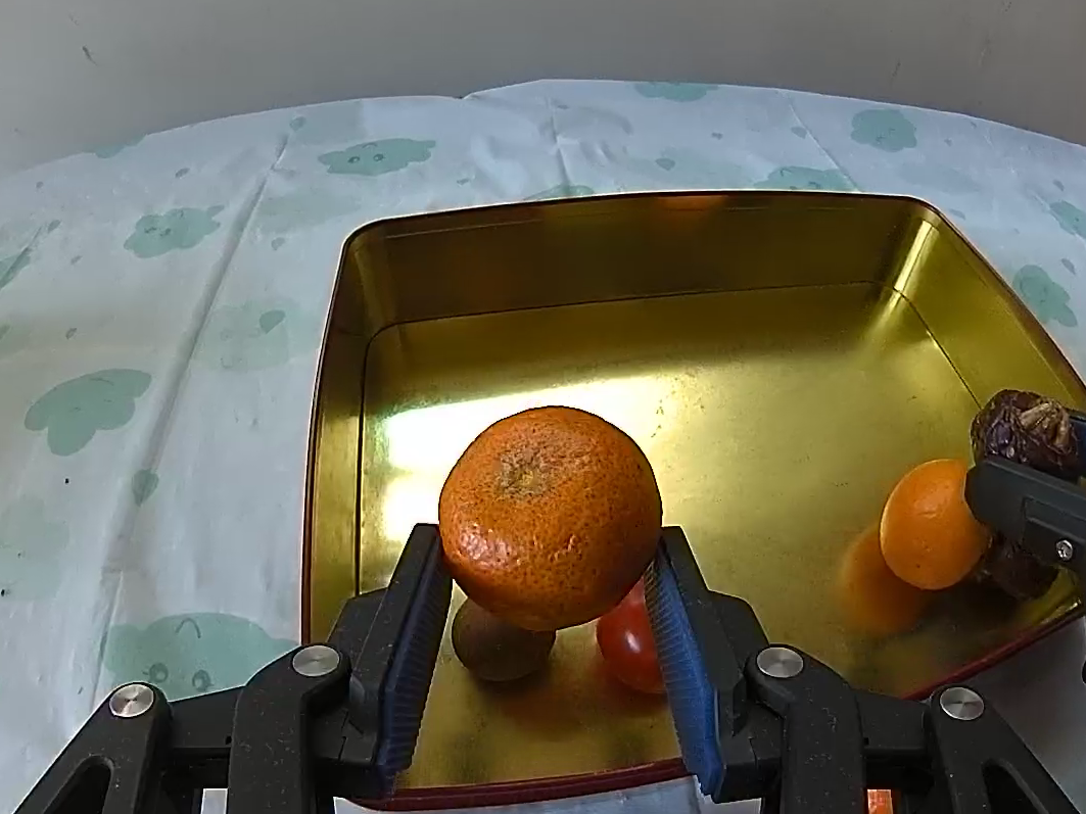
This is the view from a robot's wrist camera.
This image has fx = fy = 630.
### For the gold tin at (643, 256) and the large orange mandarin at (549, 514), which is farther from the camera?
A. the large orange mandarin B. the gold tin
B. the gold tin

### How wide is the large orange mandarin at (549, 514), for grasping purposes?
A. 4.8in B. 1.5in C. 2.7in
B. 1.5in

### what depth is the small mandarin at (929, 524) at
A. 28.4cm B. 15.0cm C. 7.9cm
B. 15.0cm

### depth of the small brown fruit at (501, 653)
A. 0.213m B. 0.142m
B. 0.142m

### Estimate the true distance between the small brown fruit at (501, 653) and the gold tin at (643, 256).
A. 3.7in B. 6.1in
B. 6.1in

